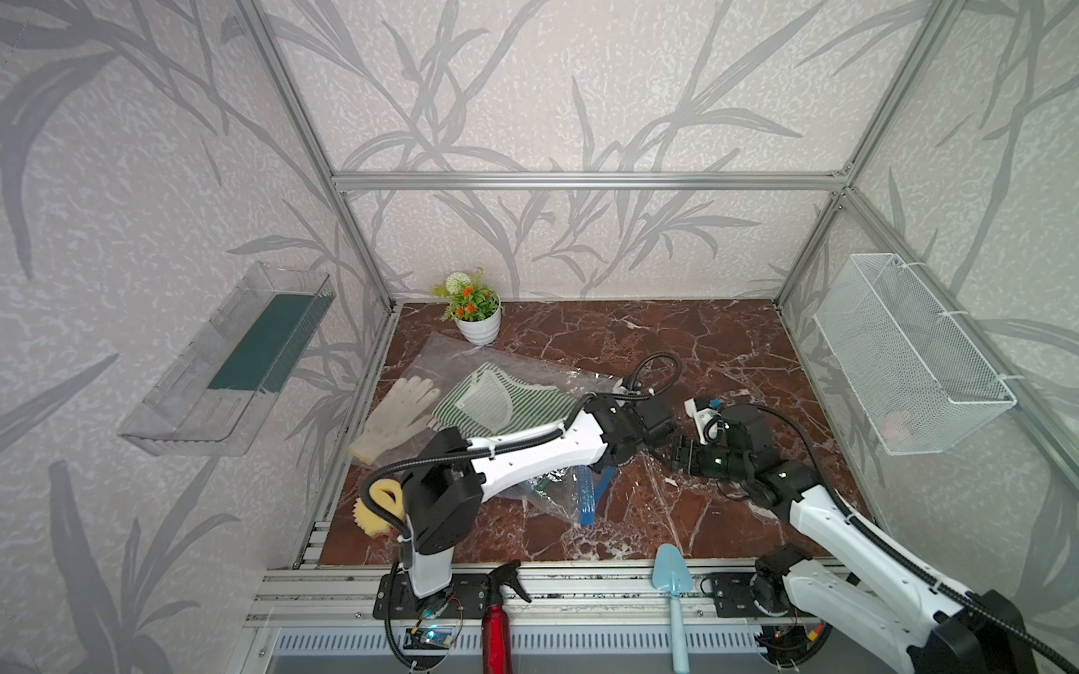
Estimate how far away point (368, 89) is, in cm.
82.7
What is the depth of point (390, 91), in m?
0.831
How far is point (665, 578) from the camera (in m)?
0.757
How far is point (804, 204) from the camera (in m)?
1.032
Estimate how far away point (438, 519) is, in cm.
44.6
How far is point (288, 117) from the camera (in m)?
0.829
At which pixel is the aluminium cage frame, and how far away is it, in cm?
(276, 601), 76.3 cm
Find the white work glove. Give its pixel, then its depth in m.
(408, 397), 1.016 m
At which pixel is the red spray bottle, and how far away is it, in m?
(496, 628), 0.695 m
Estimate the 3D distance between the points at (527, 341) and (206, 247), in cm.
68.6
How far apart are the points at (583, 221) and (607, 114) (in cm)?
26.4
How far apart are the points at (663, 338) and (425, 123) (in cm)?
77.8
